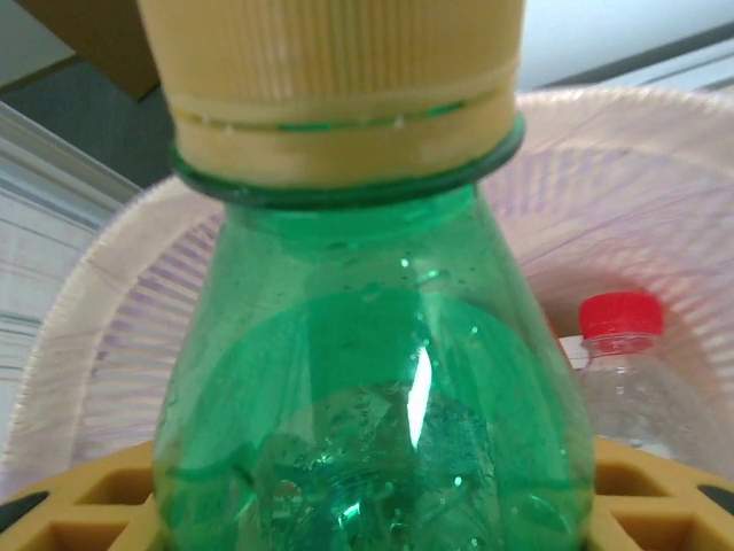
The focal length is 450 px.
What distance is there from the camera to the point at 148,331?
0.165 metres

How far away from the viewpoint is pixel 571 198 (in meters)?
0.144

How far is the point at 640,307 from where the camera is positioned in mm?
178

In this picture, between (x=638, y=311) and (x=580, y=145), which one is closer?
(x=580, y=145)

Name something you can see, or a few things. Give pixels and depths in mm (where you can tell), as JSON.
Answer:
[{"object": "green plastic bottle", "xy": [379, 402]}, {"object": "translucent pink liner", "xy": [665, 185], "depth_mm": 125}, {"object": "red cap", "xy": [621, 312], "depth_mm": 180}]

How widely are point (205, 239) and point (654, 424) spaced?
17.8 cm

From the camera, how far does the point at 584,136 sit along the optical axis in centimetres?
11.9

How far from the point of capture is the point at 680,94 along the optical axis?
107mm

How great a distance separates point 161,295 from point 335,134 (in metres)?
0.130

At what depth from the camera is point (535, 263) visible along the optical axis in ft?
0.627

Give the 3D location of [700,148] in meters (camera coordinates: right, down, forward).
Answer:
(0.084, -0.031, 0.110)

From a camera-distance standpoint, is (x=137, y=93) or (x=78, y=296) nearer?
(x=78, y=296)

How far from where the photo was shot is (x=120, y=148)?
1.695m

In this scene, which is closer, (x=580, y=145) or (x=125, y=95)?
(x=580, y=145)

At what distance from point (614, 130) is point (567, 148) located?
12mm

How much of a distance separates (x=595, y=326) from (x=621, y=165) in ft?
0.274

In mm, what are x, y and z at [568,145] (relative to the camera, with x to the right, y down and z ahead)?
(57, -35, 123)

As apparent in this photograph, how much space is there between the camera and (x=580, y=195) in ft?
0.463
